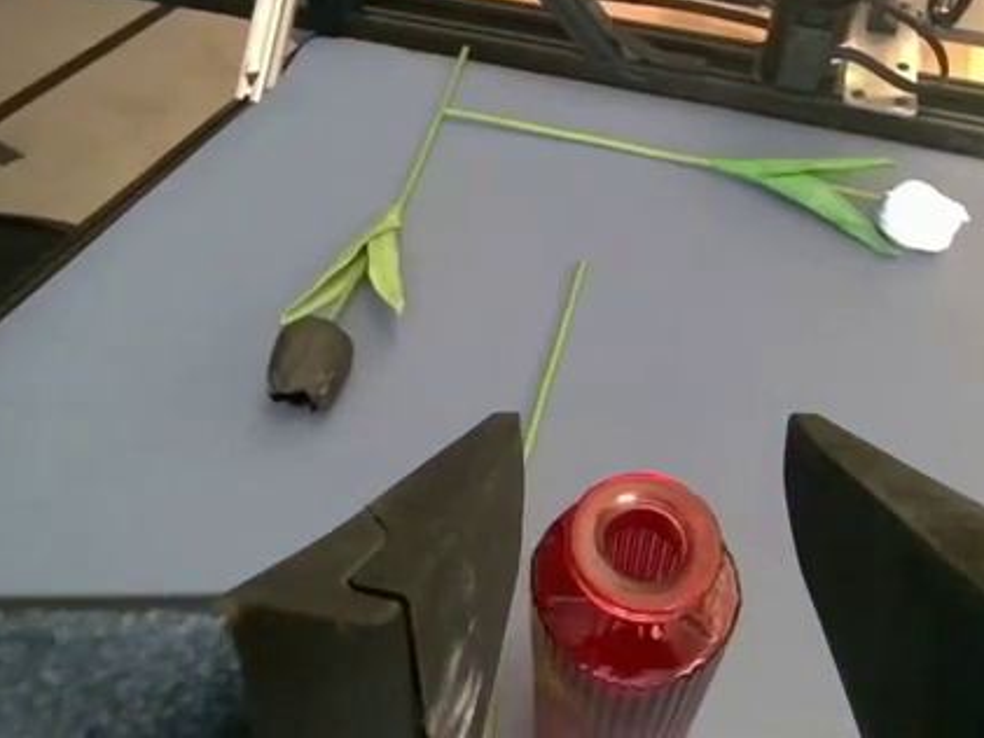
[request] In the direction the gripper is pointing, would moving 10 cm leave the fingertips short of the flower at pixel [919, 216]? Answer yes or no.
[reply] yes
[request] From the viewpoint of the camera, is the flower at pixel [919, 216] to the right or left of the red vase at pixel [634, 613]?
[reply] right
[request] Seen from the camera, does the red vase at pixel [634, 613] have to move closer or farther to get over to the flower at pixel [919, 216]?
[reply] farther
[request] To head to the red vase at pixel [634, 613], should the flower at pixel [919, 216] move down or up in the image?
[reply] down
